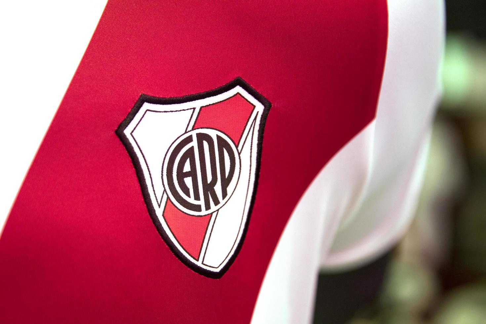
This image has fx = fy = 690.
Input: Tell me if the circular monogram emblem would slide into a 5.7 centimetres opening without touching the sides.
Output: yes
Input: Along its longest axis, how long is the shield-shaped badge? Give it in cm.
Output: 7.6 centimetres
Input: From the camera, how far is the shield-shaped badge? Give it in cm.
Output: 29.1 centimetres
